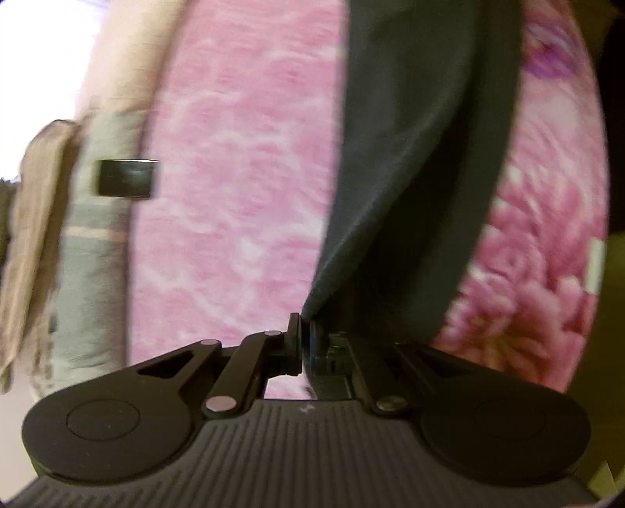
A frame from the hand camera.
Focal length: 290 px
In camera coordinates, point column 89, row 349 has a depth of 54.6 cm.
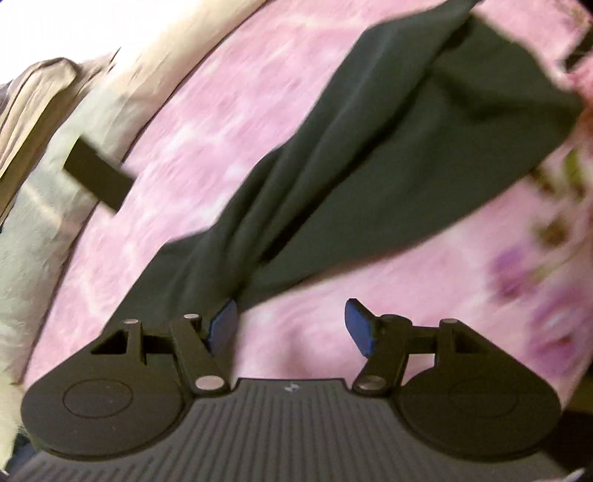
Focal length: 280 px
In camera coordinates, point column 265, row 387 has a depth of 6.2 cm.
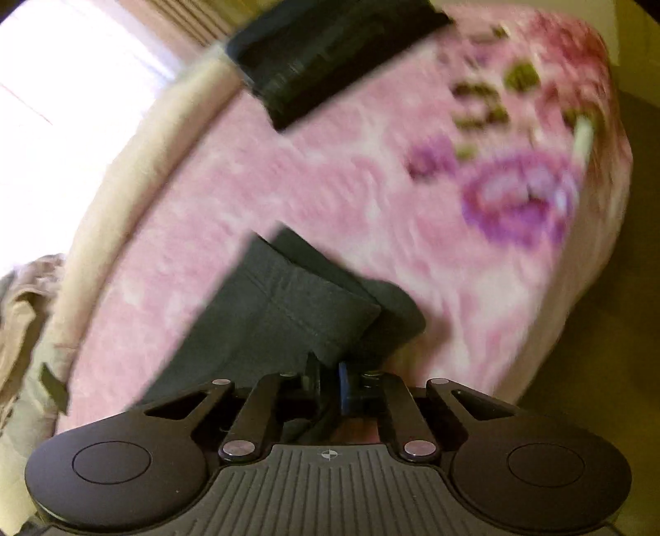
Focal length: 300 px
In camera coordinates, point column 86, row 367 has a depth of 57.7 cm.
